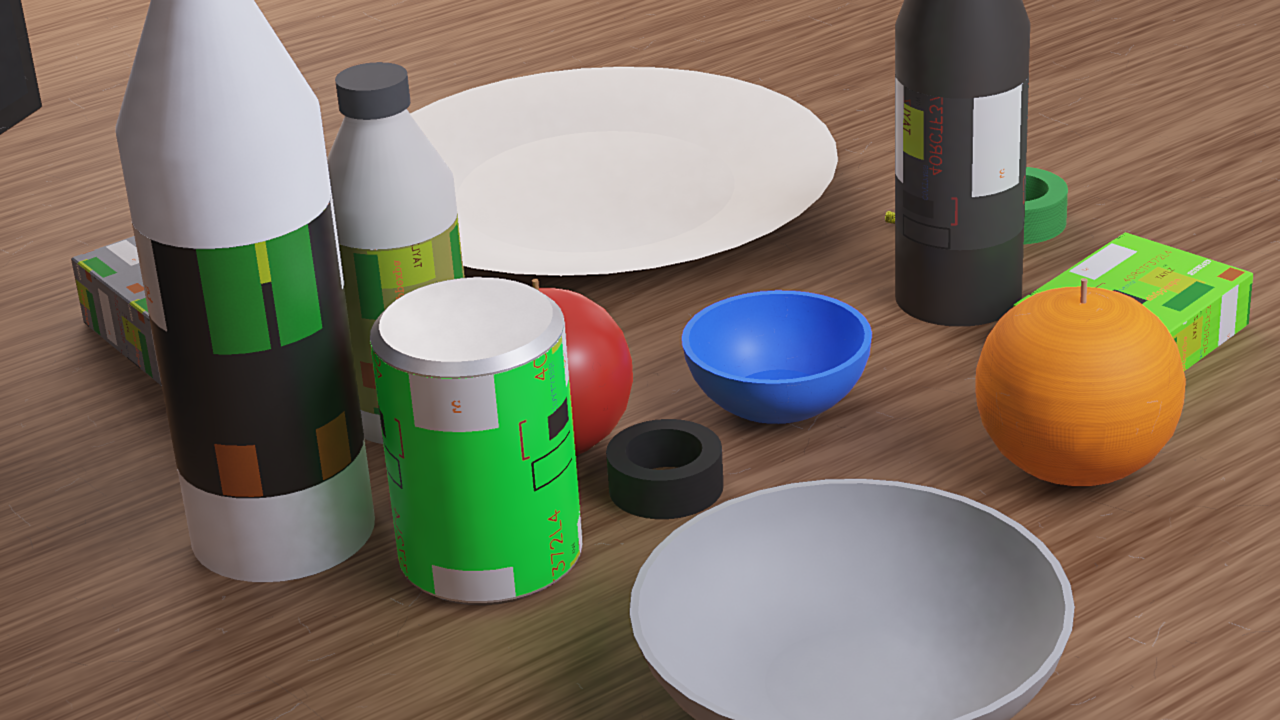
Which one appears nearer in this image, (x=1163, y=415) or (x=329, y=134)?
(x=1163, y=415)

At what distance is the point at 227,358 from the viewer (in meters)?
0.869

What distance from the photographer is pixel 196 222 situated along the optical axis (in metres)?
0.841

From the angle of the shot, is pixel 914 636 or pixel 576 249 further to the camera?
pixel 576 249

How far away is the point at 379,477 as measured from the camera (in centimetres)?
98.4

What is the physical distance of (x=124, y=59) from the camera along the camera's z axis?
1.419 metres

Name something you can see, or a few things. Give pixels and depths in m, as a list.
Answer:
- plate (623,167): 1.233 m

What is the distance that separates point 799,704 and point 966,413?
0.219m

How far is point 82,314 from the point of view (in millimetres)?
1117

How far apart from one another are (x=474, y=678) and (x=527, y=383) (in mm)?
112

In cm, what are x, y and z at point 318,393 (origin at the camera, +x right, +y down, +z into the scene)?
(-12.5, 1.3, 89.1)

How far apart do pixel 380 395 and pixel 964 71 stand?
0.309 meters

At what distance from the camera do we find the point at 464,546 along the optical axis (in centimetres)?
88.0

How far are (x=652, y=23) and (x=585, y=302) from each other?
1.601 feet

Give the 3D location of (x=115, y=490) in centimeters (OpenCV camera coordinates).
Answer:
(-22.5, 5.6, 98.6)

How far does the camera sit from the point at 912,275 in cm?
107.0

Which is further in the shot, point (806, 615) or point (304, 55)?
point (304, 55)

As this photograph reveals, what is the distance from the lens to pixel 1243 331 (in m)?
1.051
